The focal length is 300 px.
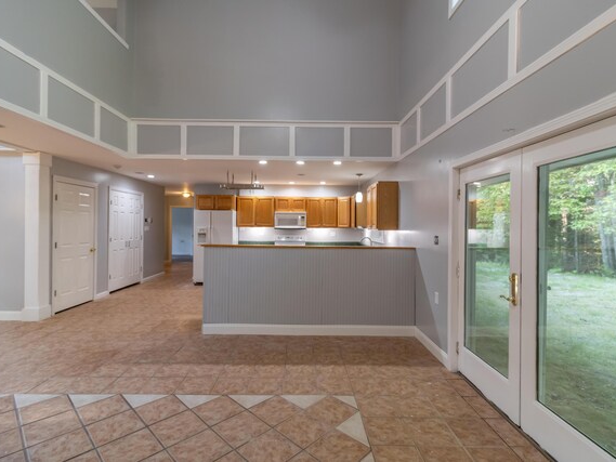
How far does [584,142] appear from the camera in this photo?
1.63m

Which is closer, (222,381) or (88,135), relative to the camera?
(222,381)

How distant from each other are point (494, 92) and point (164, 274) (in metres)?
8.65

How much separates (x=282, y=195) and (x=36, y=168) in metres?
4.63

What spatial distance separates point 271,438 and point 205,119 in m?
4.36

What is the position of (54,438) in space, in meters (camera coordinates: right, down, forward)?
(-1.65, 1.36, 2.04)

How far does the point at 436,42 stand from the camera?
339 cm

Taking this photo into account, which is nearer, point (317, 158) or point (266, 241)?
point (317, 158)

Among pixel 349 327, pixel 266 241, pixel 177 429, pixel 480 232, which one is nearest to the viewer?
pixel 177 429

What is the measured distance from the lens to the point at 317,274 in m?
3.99

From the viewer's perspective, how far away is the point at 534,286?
1.99m

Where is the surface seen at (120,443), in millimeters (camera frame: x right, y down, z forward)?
(-1206, 1371, 2005)

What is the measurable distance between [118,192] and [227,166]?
2.72m

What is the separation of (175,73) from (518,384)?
19.1 ft

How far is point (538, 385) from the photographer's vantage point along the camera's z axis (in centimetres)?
196

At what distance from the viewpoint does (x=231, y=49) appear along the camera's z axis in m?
4.99

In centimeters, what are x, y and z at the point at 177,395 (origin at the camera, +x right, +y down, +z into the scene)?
(-107, 136, 254)

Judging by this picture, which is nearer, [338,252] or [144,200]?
[338,252]

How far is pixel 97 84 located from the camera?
13.8 feet

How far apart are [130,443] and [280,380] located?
1.19m

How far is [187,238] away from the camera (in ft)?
43.1

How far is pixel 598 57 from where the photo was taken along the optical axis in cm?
149

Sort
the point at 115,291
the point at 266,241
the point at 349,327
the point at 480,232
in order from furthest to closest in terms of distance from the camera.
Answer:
the point at 266,241, the point at 115,291, the point at 349,327, the point at 480,232
